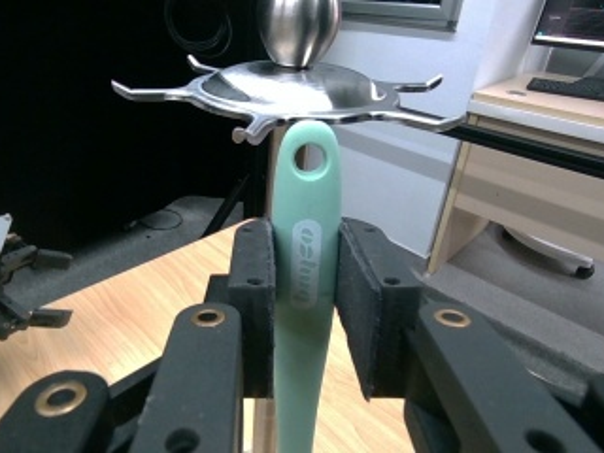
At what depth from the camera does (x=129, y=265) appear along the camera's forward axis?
1697 millimetres

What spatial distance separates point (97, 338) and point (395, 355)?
1.851ft

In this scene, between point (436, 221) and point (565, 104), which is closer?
point (565, 104)

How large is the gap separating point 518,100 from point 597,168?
0.438m

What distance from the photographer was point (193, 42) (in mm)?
1589

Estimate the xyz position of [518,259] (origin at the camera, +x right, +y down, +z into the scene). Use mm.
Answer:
(968, 149, 1925)

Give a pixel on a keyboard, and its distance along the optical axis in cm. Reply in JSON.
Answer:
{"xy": [597, 89], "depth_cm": 143.0}

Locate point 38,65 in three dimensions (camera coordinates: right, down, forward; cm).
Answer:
(-88.4, -54.3, 130.2)

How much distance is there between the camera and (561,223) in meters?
1.375

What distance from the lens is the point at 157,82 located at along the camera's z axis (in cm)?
166.8

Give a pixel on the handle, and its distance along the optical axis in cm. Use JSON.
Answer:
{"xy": [306, 274], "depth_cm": 10.5}

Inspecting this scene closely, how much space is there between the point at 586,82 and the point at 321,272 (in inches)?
71.87

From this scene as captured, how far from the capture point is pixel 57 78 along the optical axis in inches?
53.64

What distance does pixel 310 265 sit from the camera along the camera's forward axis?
10.4 centimetres

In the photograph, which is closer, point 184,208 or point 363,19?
point 363,19

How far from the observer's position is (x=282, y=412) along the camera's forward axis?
0.445 ft

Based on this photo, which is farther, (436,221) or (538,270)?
(538,270)

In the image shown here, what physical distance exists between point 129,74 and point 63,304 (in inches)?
49.27

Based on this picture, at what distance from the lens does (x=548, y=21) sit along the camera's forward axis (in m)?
1.518

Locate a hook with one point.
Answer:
(257,133)
